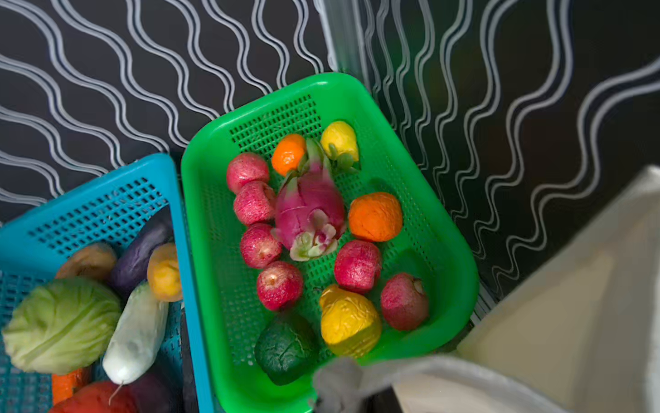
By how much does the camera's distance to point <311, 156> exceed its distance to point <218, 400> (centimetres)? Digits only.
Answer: 14.5
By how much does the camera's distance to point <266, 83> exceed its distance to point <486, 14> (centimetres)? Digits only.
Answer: 25.9
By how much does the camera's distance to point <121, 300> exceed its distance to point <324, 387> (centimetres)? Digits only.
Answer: 34.5
